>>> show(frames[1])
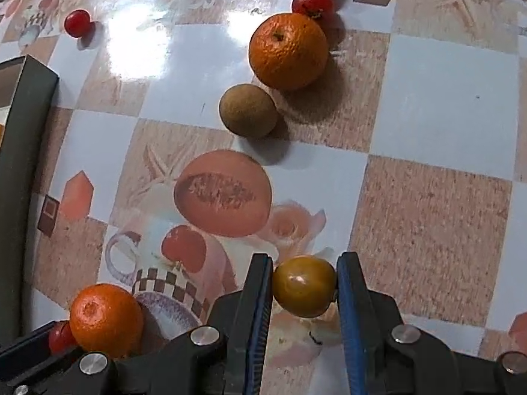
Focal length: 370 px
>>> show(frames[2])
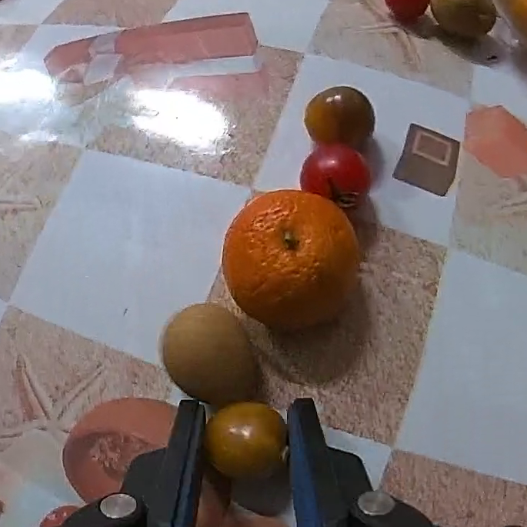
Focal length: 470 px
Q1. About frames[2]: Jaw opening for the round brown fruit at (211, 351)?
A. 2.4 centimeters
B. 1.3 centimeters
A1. A

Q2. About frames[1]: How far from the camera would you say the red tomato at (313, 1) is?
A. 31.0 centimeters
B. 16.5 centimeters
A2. B

